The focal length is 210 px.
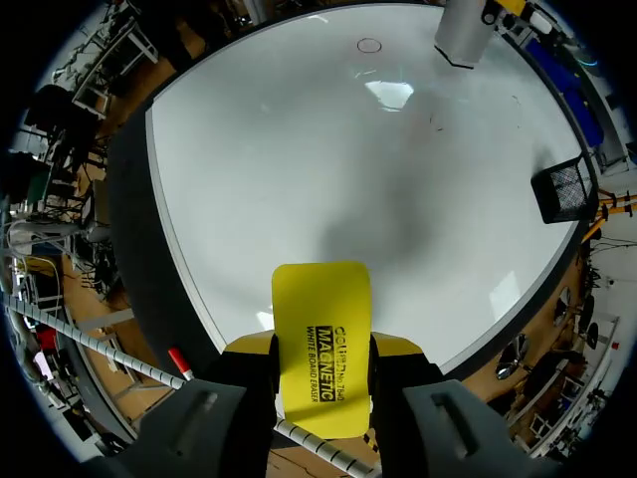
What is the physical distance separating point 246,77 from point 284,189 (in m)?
0.19

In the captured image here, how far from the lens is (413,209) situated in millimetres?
191

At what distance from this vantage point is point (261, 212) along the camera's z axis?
0.657 feet

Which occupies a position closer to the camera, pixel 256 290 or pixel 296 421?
pixel 296 421

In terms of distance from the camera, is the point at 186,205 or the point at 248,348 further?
the point at 186,205

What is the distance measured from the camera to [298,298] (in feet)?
0.32

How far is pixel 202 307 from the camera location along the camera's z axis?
8.00 inches

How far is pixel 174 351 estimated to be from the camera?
20.7 cm

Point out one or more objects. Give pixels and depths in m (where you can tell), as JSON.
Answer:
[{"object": "probe", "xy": [463, 35]}, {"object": "red circle", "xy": [369, 45]}, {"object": "whiteboard", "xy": [298, 148], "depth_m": 0.199}, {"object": "black mesh box", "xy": [562, 189]}, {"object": "eraser", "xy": [321, 329], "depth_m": 0.093}]

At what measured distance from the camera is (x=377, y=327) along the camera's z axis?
0.19 metres

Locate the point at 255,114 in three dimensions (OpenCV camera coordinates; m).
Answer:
(-0.080, -0.152, 0.203)

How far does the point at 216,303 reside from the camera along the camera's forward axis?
0.20 m

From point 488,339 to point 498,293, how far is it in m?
0.06

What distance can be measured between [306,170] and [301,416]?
0.20 meters

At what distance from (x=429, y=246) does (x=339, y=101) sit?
7.30 inches

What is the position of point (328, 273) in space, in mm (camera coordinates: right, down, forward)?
(2, 14, 99)

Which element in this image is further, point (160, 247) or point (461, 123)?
point (160, 247)

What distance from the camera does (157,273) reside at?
0.21 metres
